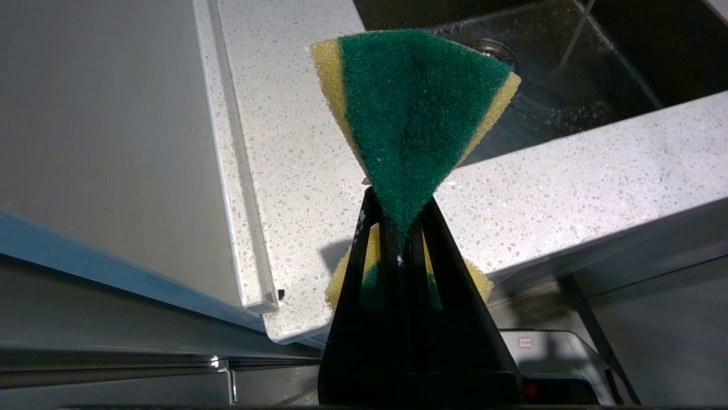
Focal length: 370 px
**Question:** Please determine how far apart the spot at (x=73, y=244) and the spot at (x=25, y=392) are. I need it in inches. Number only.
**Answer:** 2.8

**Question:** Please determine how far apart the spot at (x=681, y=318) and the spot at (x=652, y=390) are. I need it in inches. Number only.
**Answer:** 9.6

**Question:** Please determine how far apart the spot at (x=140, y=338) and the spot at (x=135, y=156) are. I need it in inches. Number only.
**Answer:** 3.9

